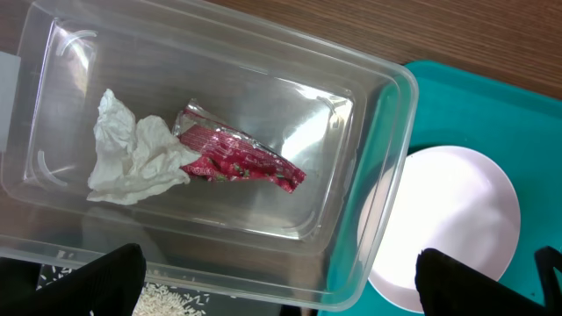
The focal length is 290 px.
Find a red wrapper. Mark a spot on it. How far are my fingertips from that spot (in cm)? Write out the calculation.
Where the fingertips would meet: at (279, 259), depth ~ 9.5 cm
Red wrapper: at (237, 159), depth ~ 25.9 cm
Ahead = object depth - fingertip depth = 25.9 - 9.5 = 16.4 cm
Right of the fingertips ~ -3.9 cm
Down from the fingertips ~ -3.3 cm
Total distance = sqrt(ahead**2 + right**2 + down**2) = sqrt(16.4**2 + (-3.9)**2 + (-3.3)**2) = 17.2 cm
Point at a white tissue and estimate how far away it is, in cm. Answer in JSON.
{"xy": [143, 154], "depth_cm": 23.8}
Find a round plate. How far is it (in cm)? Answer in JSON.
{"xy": [455, 215], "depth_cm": 32.0}
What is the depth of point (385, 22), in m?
0.30
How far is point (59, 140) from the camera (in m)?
0.27
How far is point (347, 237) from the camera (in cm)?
30.8
